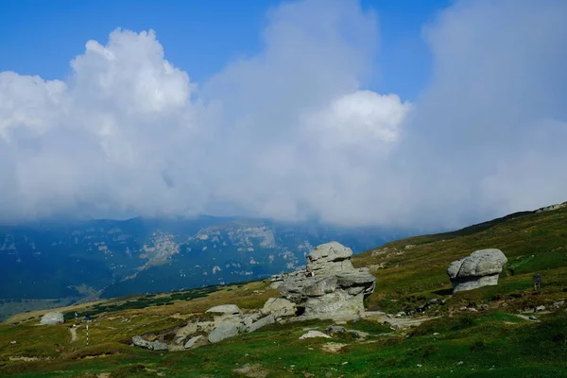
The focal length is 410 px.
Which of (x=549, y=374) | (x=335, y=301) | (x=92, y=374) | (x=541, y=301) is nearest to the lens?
(x=549, y=374)

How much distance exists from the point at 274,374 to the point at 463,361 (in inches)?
636

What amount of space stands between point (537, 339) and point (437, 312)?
125 feet

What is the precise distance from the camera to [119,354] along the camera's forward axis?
59.6m

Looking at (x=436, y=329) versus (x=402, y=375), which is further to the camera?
(x=436, y=329)

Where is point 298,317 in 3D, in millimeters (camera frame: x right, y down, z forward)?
(2675, 23381, 75500)

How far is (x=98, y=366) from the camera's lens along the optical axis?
5053 centimetres

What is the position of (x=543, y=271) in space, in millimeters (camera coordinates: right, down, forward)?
(47774, 15173, 75875)

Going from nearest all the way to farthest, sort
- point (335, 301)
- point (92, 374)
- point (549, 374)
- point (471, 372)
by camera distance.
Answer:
1. point (549, 374)
2. point (471, 372)
3. point (92, 374)
4. point (335, 301)

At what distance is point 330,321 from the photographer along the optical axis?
6938 cm

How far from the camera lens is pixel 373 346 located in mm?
44625

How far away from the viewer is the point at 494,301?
6241 centimetres

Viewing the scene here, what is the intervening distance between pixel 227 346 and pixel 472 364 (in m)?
36.5

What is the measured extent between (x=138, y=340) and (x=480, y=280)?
208 feet

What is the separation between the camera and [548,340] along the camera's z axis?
27734 mm

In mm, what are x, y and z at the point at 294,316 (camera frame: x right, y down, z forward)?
(2085, 24380, 79312)

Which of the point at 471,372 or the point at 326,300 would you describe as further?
the point at 326,300

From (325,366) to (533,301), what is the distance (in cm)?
3151

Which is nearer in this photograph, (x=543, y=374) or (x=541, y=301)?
(x=543, y=374)

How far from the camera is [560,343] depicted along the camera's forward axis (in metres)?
26.8

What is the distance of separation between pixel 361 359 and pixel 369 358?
0.85 metres

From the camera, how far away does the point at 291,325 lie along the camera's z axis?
70562 millimetres

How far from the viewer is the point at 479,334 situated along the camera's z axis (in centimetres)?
3603
